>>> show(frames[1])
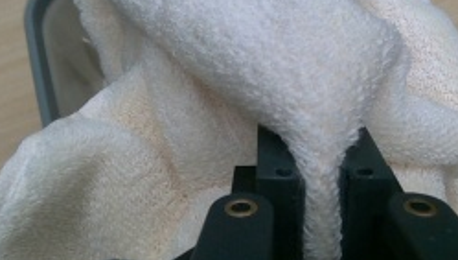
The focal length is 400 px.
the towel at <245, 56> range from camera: 9 centimetres
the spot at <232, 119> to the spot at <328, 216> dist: 4 centimetres
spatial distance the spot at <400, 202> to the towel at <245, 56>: 5 centimetres
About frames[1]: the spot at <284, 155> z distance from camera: 9 centimetres
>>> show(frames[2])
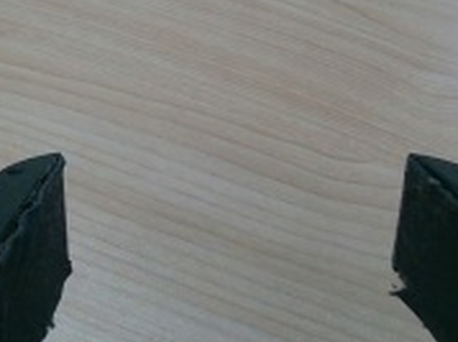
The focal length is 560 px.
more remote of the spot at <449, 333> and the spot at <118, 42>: The spot at <118, 42>
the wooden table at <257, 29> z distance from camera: 24 centimetres
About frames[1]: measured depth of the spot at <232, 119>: 11 centimetres
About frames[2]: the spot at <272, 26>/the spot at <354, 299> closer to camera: The spot at <354, 299>
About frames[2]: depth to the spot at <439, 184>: 9 centimetres
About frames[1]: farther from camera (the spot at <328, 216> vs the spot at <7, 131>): The spot at <7, 131>
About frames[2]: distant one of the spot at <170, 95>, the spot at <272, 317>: The spot at <170, 95>
